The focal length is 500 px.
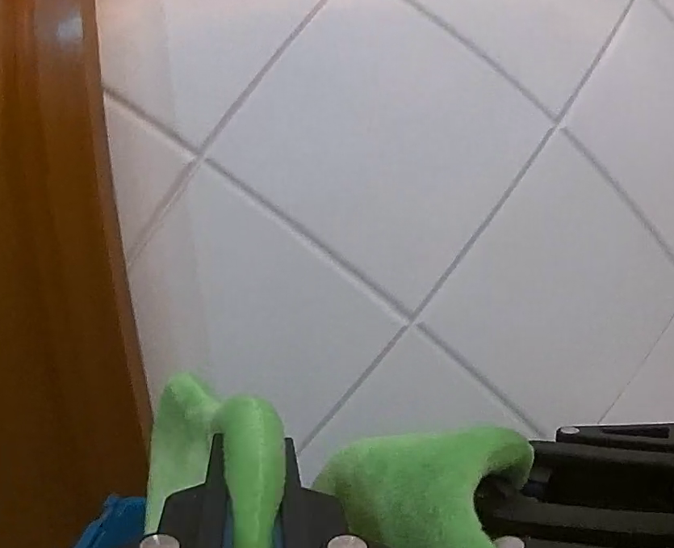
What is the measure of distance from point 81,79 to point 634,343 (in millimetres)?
1041

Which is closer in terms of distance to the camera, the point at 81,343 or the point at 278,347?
the point at 81,343

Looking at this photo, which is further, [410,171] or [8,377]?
[410,171]

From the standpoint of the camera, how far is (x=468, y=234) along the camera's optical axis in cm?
78.1

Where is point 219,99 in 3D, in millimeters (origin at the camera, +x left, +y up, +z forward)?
(176, 280, 740)

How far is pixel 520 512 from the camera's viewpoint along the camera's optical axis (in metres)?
0.111

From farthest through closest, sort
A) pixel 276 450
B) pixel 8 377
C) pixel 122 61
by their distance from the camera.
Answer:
pixel 122 61
pixel 8 377
pixel 276 450

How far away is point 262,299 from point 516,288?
1.373 feet

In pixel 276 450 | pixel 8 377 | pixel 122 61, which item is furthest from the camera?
pixel 122 61

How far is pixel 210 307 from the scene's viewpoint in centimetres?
77.0

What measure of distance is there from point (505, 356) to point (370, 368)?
0.770ft

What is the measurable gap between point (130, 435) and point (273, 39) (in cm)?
66.1

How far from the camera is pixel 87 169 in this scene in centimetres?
63.8

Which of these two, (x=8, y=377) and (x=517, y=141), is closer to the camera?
(x=8, y=377)

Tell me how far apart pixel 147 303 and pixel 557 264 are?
27.19 inches

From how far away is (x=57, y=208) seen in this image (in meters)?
0.621

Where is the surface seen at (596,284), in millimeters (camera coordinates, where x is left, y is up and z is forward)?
(-467, -8, 799)

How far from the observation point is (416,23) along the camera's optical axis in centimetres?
74.2

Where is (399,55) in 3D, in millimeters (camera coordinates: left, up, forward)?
(-111, 352, 747)

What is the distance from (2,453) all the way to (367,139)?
30.39 inches

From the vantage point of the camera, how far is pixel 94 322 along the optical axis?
25.28 inches

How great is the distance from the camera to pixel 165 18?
0.718m

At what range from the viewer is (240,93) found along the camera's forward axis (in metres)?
0.741
